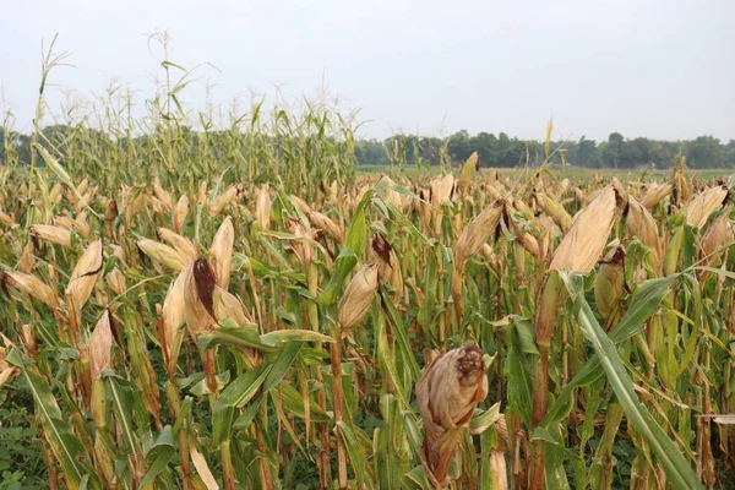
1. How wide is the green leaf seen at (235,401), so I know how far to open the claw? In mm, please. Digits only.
50
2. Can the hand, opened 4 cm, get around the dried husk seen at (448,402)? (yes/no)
No.
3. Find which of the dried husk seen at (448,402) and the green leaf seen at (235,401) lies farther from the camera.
green leaf
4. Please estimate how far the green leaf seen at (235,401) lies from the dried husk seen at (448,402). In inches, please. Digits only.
21.9
